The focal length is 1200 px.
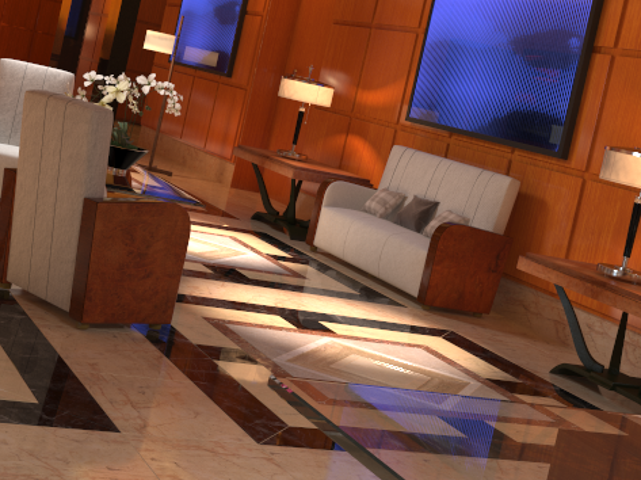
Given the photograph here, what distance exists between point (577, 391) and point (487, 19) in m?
3.34

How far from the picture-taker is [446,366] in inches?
246

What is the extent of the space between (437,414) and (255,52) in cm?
1074

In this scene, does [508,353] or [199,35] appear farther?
[199,35]

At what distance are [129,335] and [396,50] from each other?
5260 millimetres

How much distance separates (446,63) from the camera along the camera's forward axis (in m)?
9.17

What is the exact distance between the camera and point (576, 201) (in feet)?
25.4

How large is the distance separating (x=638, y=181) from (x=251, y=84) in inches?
273

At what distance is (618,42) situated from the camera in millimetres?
7607

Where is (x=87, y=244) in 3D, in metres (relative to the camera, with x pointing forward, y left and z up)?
(5.09, 0.99, -0.02)

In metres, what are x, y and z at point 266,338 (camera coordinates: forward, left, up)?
(5.92, 0.27, -0.47)

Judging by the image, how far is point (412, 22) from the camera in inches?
386

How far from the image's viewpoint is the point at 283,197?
484 inches

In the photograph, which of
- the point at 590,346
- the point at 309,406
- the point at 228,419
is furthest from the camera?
the point at 590,346

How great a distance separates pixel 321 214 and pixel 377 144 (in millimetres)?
1141

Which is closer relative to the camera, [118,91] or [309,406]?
[309,406]

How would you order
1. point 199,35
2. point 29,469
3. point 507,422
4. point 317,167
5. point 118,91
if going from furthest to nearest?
point 199,35 > point 317,167 > point 118,91 > point 29,469 > point 507,422

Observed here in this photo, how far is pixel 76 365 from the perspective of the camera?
465 centimetres

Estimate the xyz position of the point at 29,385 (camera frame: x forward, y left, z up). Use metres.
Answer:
(4.26, 1.03, -0.51)

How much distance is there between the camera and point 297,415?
471 centimetres

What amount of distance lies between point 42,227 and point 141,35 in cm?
1399

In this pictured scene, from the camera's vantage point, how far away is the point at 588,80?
7.78m
